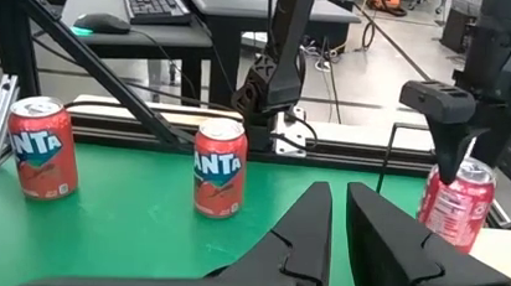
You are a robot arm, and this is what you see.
Q: you're the gripper. is the red Coca-Cola can at (458, 202) less than 600 mm from your fingertips? Answer yes or no.
A: Yes
